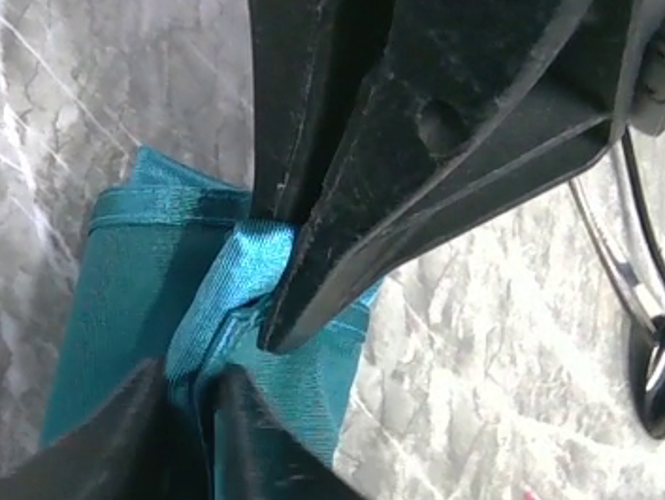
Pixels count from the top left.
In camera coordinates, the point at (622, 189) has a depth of 12.3 inches.
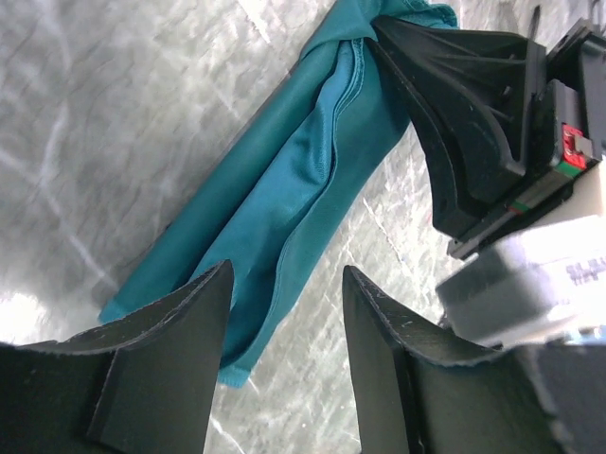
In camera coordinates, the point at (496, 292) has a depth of 4.2 inches.
